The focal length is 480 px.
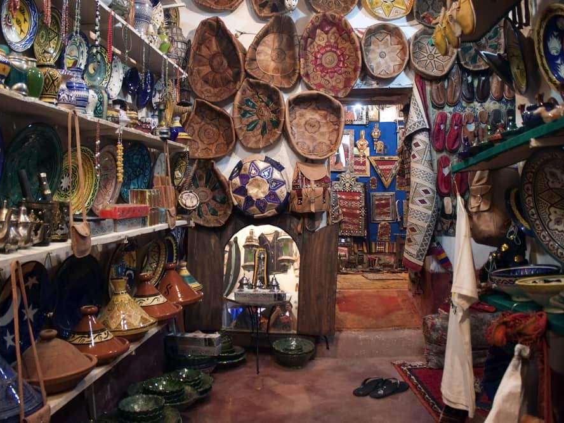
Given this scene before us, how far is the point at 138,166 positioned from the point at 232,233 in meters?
1.10

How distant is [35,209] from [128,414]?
119 centimetres

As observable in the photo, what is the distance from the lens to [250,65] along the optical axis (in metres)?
3.90

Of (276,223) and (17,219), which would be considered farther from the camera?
(276,223)

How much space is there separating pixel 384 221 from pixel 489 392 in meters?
5.43

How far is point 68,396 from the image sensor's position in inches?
68.5

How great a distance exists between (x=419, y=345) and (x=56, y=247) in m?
3.25

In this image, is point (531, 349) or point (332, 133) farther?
point (332, 133)

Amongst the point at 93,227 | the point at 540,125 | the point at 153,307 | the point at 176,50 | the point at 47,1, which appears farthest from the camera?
the point at 176,50

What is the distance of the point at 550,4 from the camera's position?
5.79 ft

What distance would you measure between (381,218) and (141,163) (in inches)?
197

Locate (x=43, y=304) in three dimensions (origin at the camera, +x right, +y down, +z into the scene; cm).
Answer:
(-102, 40, 202)

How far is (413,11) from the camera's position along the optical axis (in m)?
3.93

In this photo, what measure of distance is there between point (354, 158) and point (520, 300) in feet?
19.4

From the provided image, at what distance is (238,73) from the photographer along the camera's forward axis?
3913mm

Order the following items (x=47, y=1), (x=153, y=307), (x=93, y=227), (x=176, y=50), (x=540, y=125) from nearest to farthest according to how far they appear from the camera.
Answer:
1. (x=540, y=125)
2. (x=47, y=1)
3. (x=93, y=227)
4. (x=153, y=307)
5. (x=176, y=50)

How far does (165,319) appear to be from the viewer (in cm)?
264

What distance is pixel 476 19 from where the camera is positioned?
2.06 metres

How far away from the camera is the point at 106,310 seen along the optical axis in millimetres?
2350

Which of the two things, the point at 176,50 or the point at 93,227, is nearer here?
the point at 93,227

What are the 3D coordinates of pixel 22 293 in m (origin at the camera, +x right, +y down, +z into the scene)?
(-0.84, 0.27, 1.53)

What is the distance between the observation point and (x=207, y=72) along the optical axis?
3.94 metres

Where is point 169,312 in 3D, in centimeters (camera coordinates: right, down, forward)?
(-63, 56, 264)
